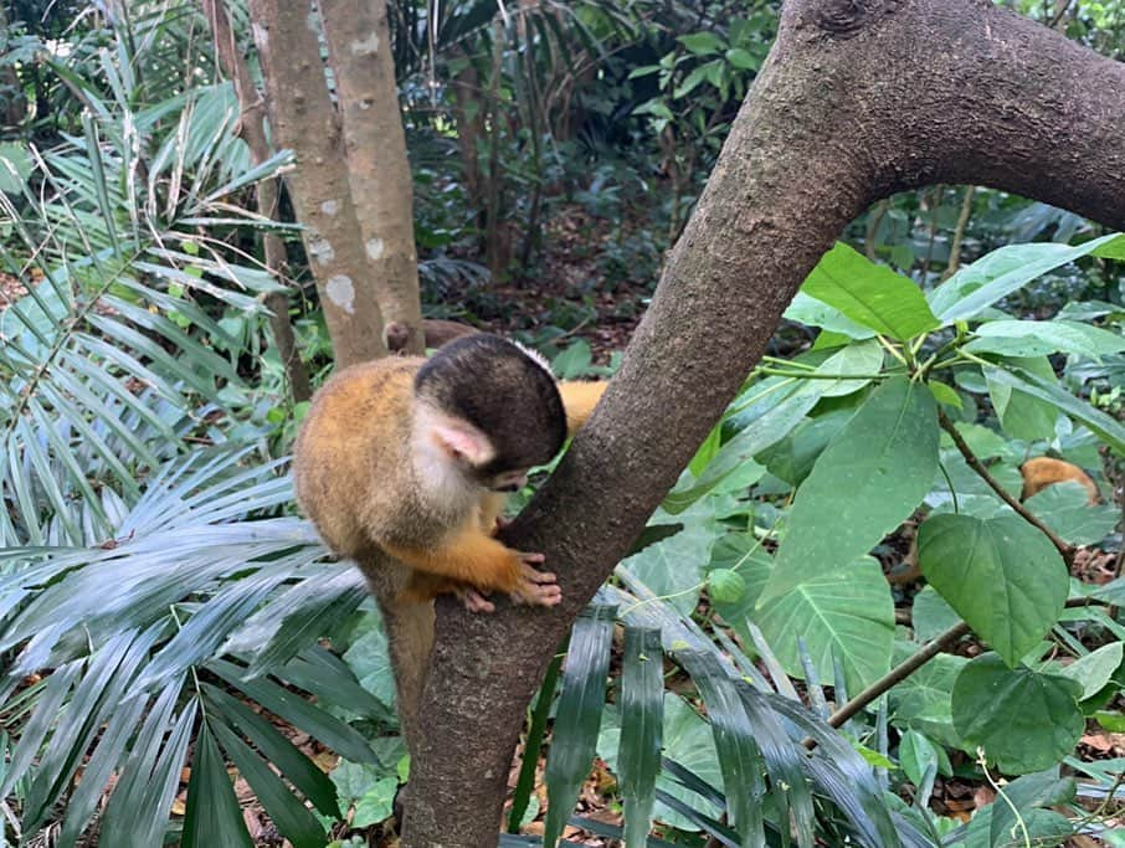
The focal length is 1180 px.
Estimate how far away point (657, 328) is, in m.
0.395
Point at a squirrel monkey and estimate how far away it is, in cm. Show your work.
Location: (435, 482)
Opposite edges: (409, 746), (476, 333)
Apparent span = √((476 − 409)² + (746 − 333)²) = 418 px
Actual span ≈ 18.5 cm
Distance from the camera = focal length × actual span / apparent span = 1180 × 18.5 / 418 = 52.2 cm
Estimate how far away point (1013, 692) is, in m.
0.462
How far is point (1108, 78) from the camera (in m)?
0.362
